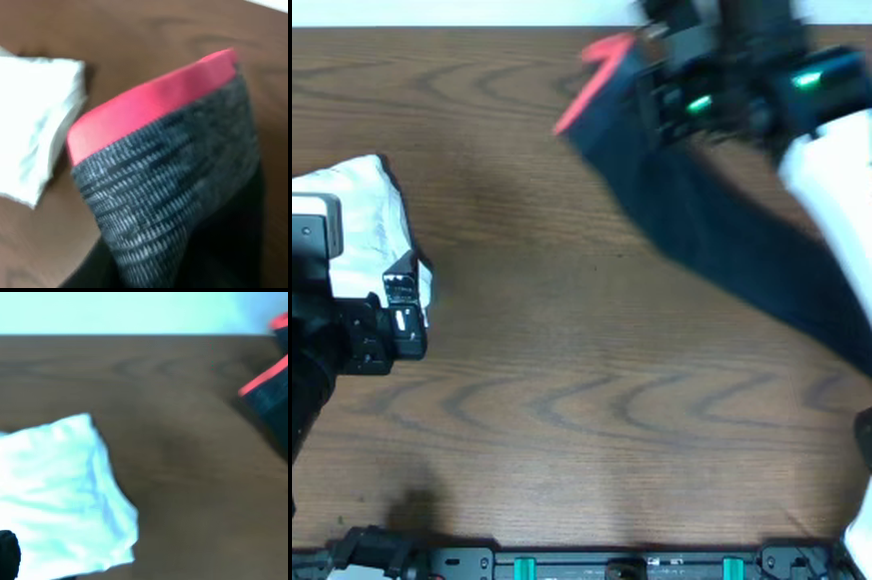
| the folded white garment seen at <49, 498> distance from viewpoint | 40.7 centimeters |
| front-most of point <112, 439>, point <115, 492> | point <115, 492> |
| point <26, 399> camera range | 58.5 centimeters |
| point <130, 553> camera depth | 42.9 centimeters |
